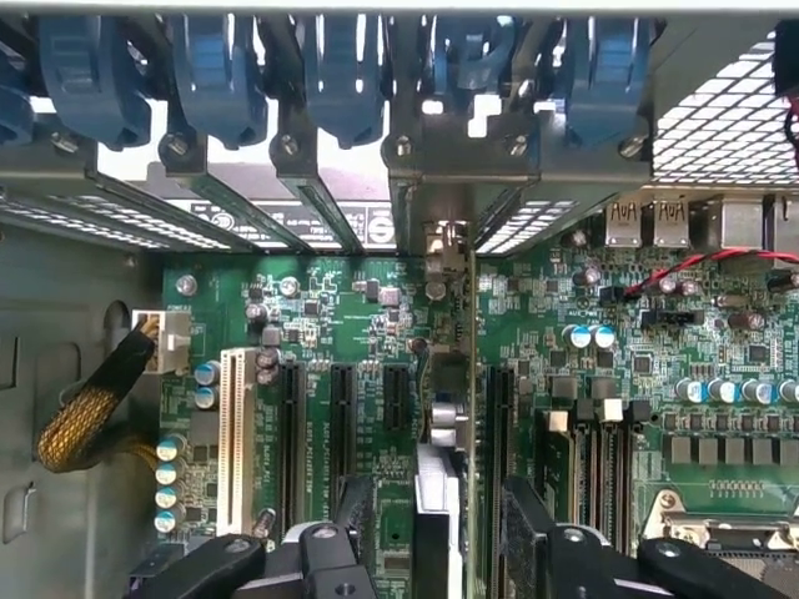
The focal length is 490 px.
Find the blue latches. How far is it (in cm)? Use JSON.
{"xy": [337, 75], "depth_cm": 7.4}
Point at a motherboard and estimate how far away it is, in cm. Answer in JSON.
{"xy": [351, 325], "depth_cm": 19.9}
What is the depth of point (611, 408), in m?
0.178
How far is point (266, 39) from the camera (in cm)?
7.7
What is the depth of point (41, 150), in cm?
8.9
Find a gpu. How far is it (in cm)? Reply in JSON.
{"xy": [435, 524], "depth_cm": 12.4}
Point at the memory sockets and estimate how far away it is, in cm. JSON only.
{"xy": [601, 461], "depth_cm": 19.1}
